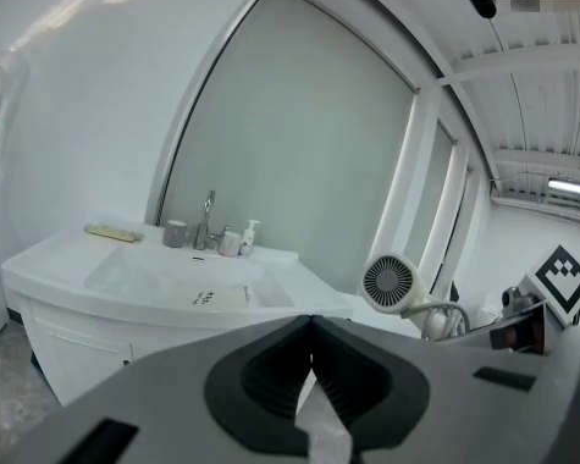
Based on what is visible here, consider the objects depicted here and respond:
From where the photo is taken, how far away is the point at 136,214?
670 millimetres

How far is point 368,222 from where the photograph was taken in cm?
140.4

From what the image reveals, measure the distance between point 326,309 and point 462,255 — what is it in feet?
9.700

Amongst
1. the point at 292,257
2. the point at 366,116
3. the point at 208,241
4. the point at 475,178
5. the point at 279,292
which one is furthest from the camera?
the point at 475,178

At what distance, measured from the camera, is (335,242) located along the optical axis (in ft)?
4.281

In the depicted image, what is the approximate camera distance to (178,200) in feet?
2.804

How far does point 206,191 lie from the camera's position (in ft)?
2.946

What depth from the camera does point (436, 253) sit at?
1.857 m

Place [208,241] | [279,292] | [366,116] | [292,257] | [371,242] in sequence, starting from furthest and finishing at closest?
[371,242] → [366,116] → [292,257] → [208,241] → [279,292]

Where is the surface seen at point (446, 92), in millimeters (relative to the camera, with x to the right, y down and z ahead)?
(1631, -1505, 1256)

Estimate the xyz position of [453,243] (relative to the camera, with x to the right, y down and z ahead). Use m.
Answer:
(2.539, 0.198, 2.245)

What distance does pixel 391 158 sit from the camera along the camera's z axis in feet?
4.462

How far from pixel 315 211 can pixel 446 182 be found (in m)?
2.023

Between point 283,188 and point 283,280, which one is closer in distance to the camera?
point 283,280

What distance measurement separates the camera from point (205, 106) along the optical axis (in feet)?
2.597

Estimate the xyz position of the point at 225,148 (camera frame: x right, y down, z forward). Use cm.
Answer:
(-33.8, -42.8, 88.2)

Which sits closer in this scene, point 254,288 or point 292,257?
point 254,288

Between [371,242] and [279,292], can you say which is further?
[371,242]

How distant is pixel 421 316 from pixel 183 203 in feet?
3.301

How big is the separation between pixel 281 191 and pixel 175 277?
27.53 inches

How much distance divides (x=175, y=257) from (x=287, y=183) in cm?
69.8

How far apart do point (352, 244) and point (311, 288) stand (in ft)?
2.573

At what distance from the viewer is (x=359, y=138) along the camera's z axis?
1186 millimetres
